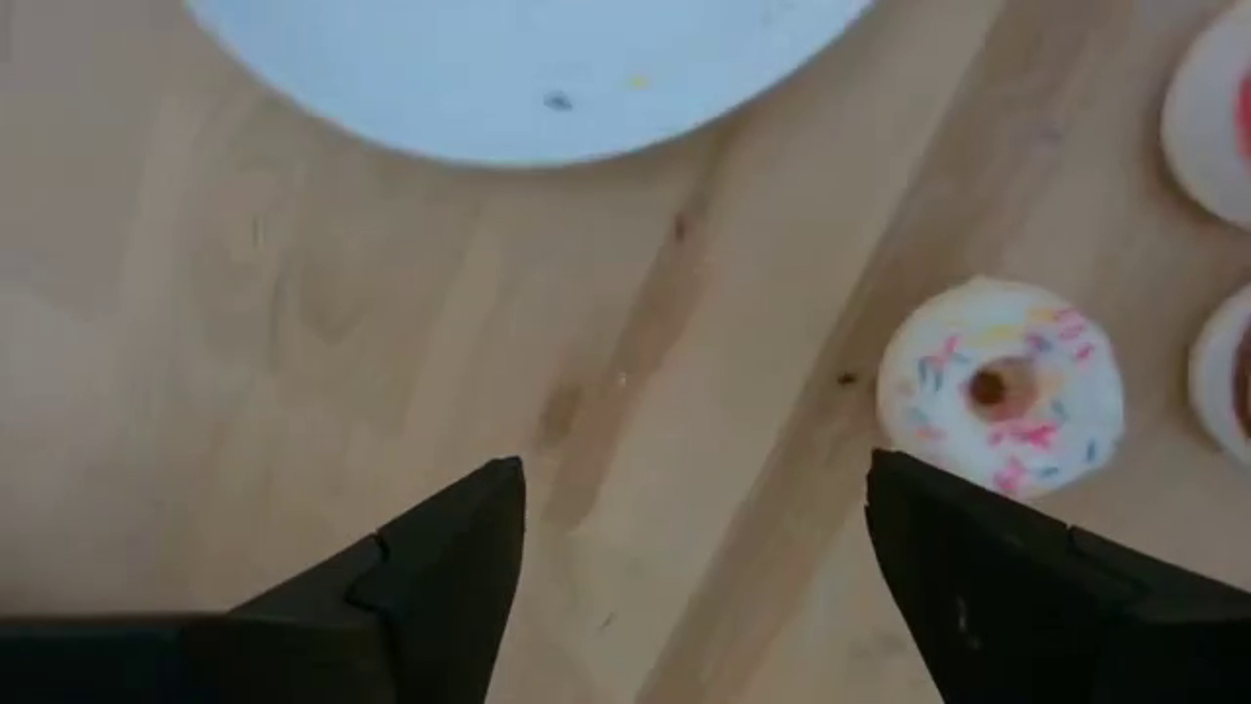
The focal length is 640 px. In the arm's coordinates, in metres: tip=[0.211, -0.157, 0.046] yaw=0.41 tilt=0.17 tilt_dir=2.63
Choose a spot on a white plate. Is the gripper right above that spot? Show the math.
White plate: at (475, 81)
Going straight down, the gripper lands at: (693, 386)
Gap right in the image ≈ -0.050 m
Gap up in the image ≈ 0.074 m
Image right, in the arm's axes = (cos(yaw), sin(yaw)) = (cos(0.41), sin(0.41)) = (0.917, 0.399)
Image up, in the arm's axes = (-sin(yaw), cos(yaw)) = (-0.399, 0.917)
Move = gap right × image right + gap up × image up = -0.050 × (0.917, 0.399) + 0.074 × (-0.399, 0.917) = (-0.075, 0.048) m
Goal = tip + move = (0.211, -0.157) + (-0.075, 0.048) = (0.136, -0.109) m
Length of the move = √((-0.075)² + 0.048²) = 0.089 m
Lined up (within 0.02 m)? 0.089 ≥ 0.02, so no
